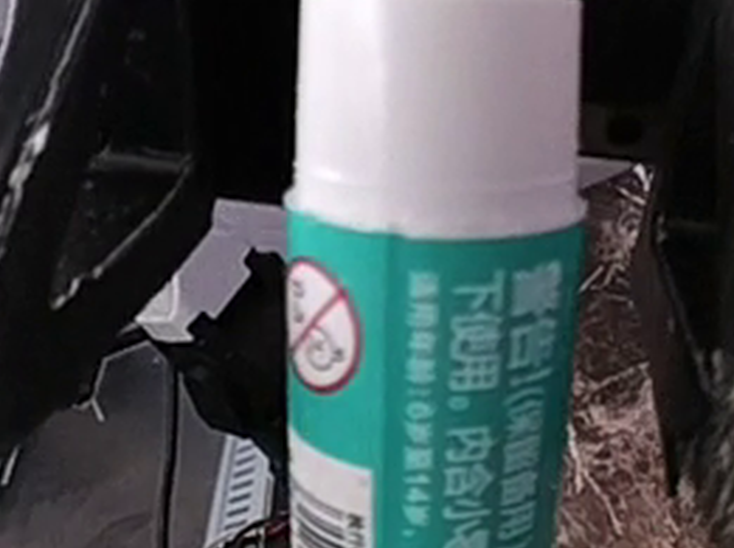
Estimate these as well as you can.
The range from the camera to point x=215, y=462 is 25 inches.
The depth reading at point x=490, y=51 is 2 inches.
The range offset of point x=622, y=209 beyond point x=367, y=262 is 22 inches.
